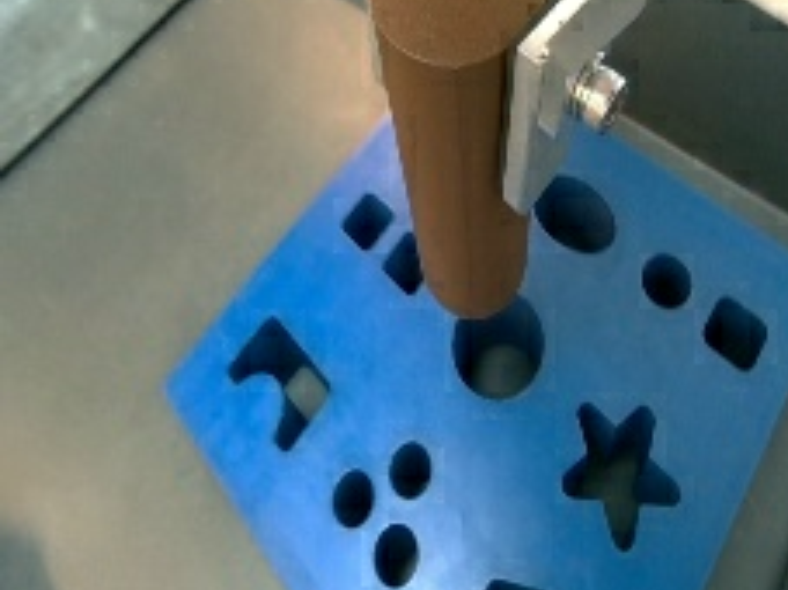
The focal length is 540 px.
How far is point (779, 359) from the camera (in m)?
0.234
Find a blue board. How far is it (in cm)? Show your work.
Position in the image: (407, 470)
Opposite edges: (237, 296), (732, 515)
Span in the image = √((732 − 237)² + (515 − 296)²) = 541 px
Real span ≈ 24.2 cm
Distance = focal length × real span / span in the image = 540 × 24.2 / 541 = 24.2 cm
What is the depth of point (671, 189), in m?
0.278
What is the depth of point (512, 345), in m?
0.297
